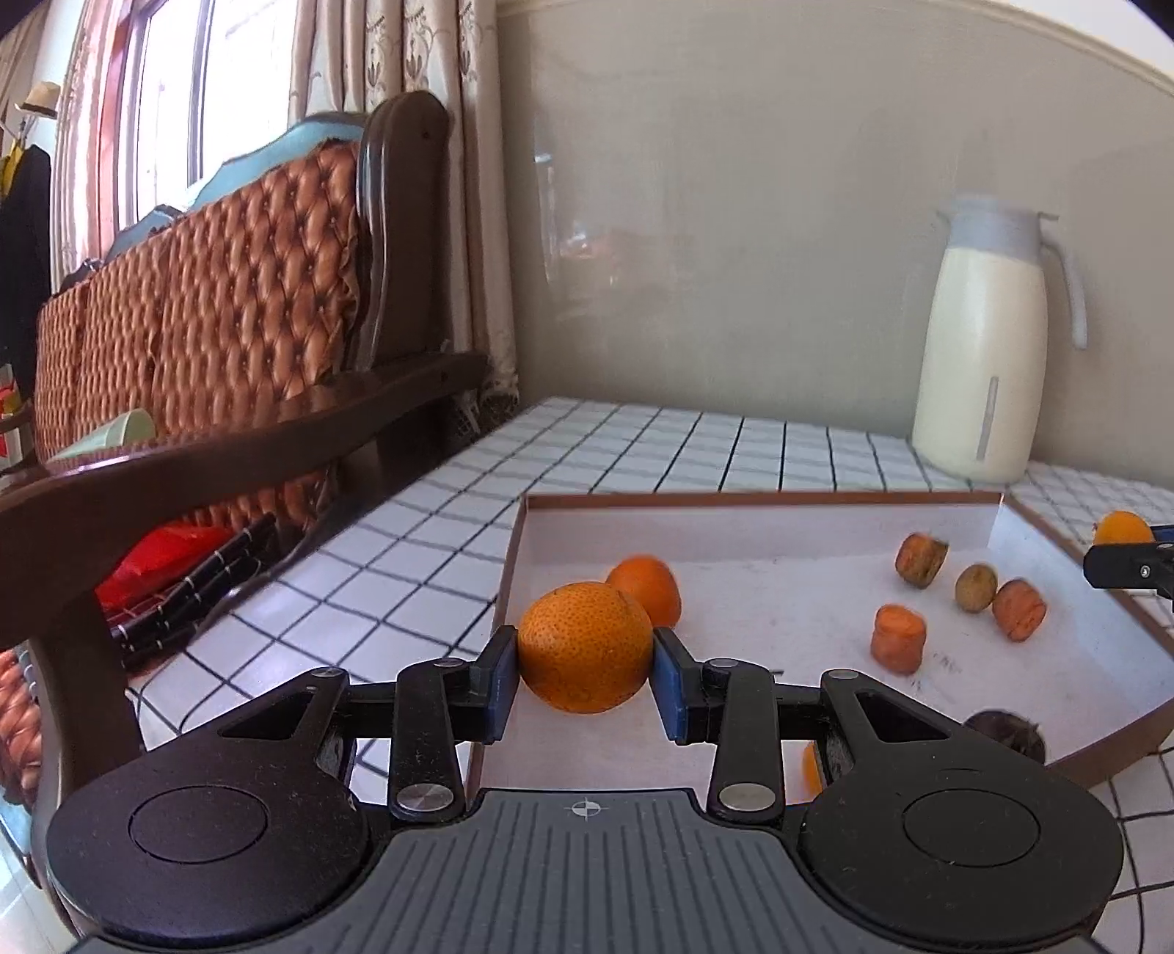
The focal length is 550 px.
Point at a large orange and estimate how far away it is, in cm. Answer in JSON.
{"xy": [584, 646], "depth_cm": 13.2}
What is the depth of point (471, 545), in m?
0.352
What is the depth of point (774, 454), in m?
0.493
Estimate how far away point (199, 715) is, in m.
0.203
